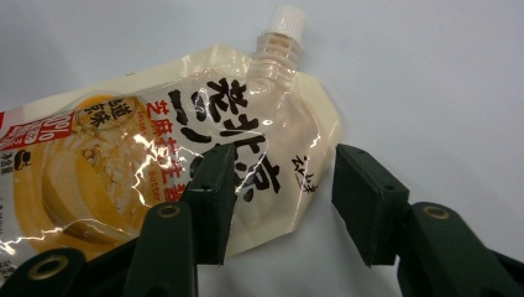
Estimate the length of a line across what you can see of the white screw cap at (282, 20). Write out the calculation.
Actual span: about 1.5 cm
Endpoints: (272, 16), (303, 28)
Apparent span = sqrt((303 - 272)^2 + (28 - 16)^2) = 33 px
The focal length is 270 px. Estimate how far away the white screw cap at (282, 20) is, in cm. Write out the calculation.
Distance from the camera = focal length * actual span / apparent span = 270 * 1.5 / 33 = 12.3 cm
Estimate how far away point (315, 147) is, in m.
0.111
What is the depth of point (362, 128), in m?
0.122
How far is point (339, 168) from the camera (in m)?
0.088
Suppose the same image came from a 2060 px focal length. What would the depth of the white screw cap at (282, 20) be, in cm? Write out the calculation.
Distance from the camera = focal length * actual span / apparent span = 2060 * 1.5 / 33 = 93.6 cm
